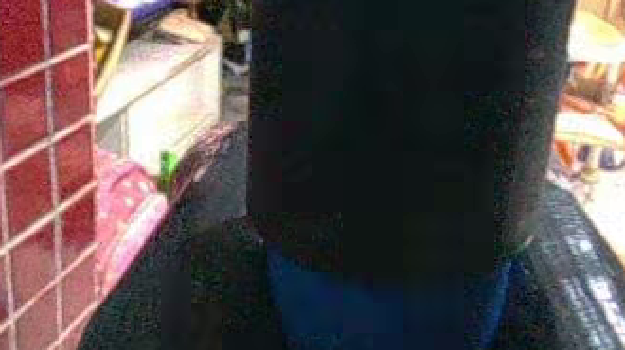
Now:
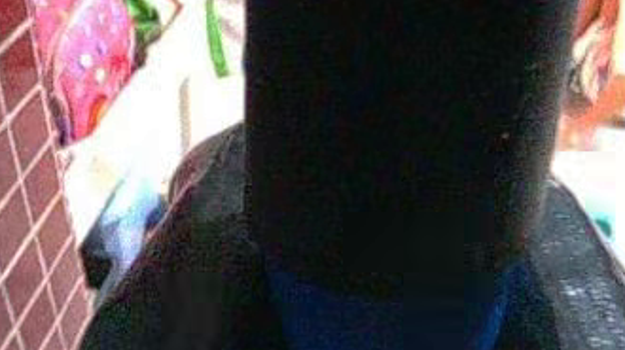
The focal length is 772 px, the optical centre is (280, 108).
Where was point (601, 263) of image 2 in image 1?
on the gripper
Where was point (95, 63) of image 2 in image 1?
hidden
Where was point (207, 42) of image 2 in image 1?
hidden
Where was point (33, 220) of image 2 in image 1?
out of view
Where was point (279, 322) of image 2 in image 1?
on the gripper
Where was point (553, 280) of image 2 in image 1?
on the gripper
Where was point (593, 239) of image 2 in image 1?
on the gripper
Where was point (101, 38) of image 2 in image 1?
hidden
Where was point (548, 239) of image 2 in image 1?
on the gripper
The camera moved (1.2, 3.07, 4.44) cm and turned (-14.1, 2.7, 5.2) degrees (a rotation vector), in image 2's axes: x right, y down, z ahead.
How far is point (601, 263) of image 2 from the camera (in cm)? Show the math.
In image 1: it moves with the camera, so can't triangulate
Depth ≈ 6.4 cm
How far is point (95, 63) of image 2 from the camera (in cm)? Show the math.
In image 1: hidden, so can't triangulate
Depth ≈ 78.4 cm
